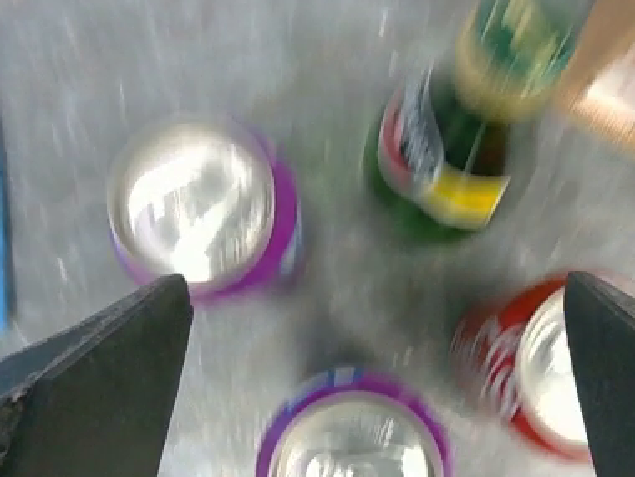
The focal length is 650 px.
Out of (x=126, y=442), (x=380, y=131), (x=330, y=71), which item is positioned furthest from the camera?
(x=330, y=71)

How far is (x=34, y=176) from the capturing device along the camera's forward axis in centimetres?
33.9

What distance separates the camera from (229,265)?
217 mm

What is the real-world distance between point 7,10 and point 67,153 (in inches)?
3.36

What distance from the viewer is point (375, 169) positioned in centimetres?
25.4

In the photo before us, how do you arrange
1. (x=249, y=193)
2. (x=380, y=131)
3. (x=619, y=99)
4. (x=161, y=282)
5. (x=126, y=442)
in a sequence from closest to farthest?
(x=126, y=442) → (x=161, y=282) → (x=249, y=193) → (x=380, y=131) → (x=619, y=99)

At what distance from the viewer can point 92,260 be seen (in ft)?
1.088

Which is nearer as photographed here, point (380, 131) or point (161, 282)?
point (161, 282)

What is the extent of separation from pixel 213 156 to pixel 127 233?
0.037 metres

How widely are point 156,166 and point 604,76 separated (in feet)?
0.687

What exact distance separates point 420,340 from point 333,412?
0.120 m

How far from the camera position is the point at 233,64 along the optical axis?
342 millimetres

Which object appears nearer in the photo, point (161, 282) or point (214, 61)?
point (161, 282)

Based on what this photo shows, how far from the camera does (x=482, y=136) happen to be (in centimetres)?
18.6

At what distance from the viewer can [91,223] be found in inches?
13.16

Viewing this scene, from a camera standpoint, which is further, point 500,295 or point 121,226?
point 500,295

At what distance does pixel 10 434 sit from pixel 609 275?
0.975ft

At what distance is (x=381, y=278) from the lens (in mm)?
324

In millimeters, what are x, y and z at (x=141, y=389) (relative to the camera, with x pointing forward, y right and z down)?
(125, -32, 28)

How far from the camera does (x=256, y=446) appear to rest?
1.036 ft

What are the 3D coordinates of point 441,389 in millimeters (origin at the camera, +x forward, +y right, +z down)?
(315, 60, 73)

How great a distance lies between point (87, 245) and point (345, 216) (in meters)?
0.127

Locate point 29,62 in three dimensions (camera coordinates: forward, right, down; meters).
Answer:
(0.347, -0.148, -0.091)
